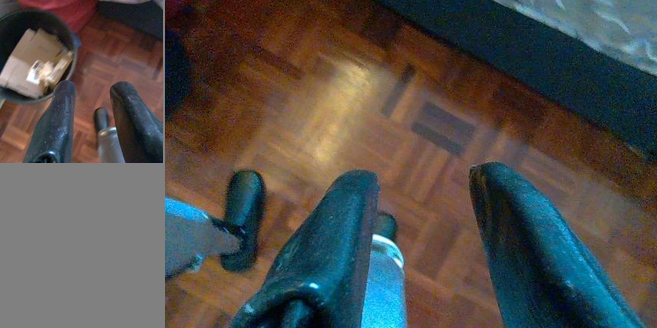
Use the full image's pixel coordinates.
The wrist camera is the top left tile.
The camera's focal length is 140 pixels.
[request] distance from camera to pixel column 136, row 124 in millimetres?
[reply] 61 mm
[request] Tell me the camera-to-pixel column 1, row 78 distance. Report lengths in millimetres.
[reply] 473 mm
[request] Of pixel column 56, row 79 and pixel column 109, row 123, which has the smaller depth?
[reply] pixel column 56, row 79
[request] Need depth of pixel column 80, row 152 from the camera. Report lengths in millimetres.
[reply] 663 mm
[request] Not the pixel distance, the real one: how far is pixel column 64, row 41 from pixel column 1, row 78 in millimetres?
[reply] 254 mm
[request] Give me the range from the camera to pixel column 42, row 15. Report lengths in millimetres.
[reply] 445 mm
